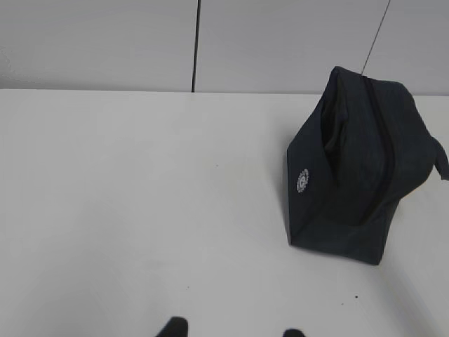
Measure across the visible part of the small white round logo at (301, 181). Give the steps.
Actual size ≈ 3.8 cm
Opposite edges: (298, 192), (306, 169)
Apparent size = √((306 - 298)² + (192 - 169)²) = 24 px
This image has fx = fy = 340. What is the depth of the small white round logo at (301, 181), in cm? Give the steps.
Depth = focal length × actual size / apparent size = 340 × 3.8 / 24 = 53.8 cm
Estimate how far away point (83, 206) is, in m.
0.53
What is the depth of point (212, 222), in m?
0.53
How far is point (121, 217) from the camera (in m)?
0.52
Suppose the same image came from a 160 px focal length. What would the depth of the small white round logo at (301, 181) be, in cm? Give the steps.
Depth = focal length × actual size / apparent size = 160 × 3.8 / 24 = 25.3 cm
